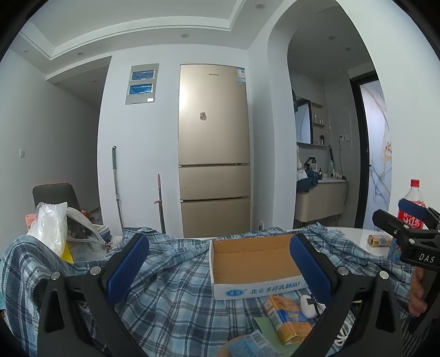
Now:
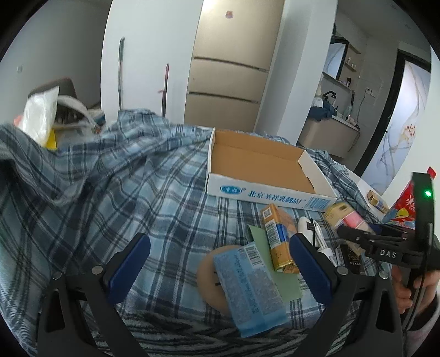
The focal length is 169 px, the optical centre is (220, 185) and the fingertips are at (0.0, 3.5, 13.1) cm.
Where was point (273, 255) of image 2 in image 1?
[279, 334]
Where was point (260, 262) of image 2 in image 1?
[265, 342]
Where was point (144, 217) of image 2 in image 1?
[165, 324]
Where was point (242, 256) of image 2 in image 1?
[249, 341]
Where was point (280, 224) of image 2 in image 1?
[281, 309]
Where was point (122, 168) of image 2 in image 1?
[137, 284]
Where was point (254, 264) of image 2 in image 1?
[260, 344]
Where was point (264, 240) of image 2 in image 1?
[269, 325]
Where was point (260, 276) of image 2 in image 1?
[266, 351]
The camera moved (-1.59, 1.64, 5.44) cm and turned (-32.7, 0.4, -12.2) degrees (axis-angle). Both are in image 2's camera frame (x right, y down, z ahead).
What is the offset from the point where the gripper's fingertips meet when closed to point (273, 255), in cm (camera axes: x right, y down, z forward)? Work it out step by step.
Match in image 1: (279, 334)
Lens distortion: too large to triangulate
Depth by eye ≈ 16.1 cm
Right of the camera ≈ 5.7 cm
Down from the camera ≈ 7.5 cm
From the fingertips = (right, down, depth) - fingertips = (5.7, 7.5, 16.1) - (0.0, 3.5, 13.1) = (5.7, 4.0, 3.0) cm
Between the fingers? no
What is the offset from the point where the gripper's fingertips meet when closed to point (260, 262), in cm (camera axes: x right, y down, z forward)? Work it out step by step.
Match in image 1: (265, 342)
Lens distortion: too large to triangulate
Depth by eye ≈ 13.1 cm
Right of the camera ≈ 3.4 cm
Down from the camera ≈ 6.6 cm
From the fingertips = (right, down, depth) - fingertips = (3.4, 6.6, 13.1) - (0.0, 3.5, 13.1) = (3.4, 3.1, 0.0) cm
Between the fingers? no
